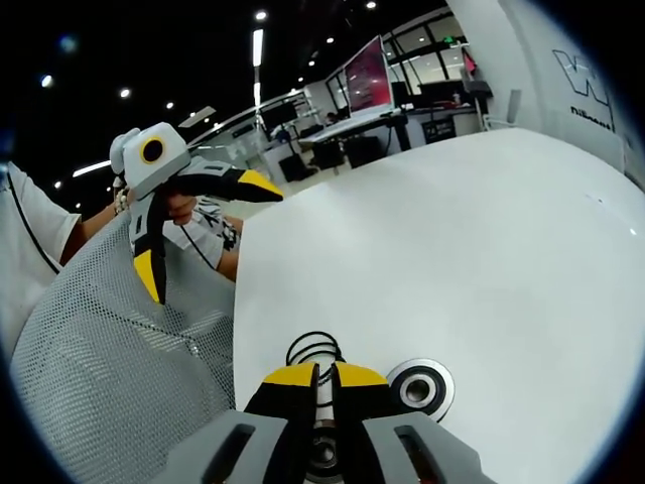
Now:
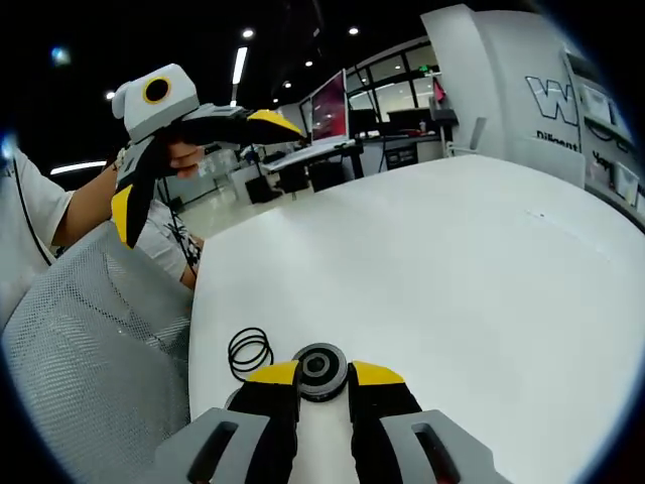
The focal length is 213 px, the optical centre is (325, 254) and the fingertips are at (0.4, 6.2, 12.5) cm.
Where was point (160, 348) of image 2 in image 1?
[196, 340]
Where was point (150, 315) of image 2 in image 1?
[185, 306]
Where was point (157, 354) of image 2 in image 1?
[193, 347]
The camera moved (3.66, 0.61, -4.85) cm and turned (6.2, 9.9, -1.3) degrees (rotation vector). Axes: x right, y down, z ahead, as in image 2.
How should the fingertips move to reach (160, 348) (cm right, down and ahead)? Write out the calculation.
In image 1: (196, 340)
Lens distortion: too large to triangulate
Depth: about 17.4 cm
Right of the camera: about -19.1 cm
Down from the camera: about 10.9 cm
Offset = (right, down, depth) - fingertips = (-19.1, 10.9, 17.4) - (0.4, 6.2, 12.5) = (-19.5, 4.7, 4.9) cm
Between the fingers? no
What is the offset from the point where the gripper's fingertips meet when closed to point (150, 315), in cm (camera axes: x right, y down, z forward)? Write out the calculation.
In image 1: (185, 306)
Lens distortion: too large to triangulate
Depth: about 19.2 cm
Right of the camera: about -21.9 cm
Down from the camera: about 7.6 cm
Offset = (right, down, depth) - fingertips = (-21.9, 7.6, 19.2) - (0.4, 6.2, 12.5) = (-22.3, 1.4, 6.7) cm
Between the fingers? no
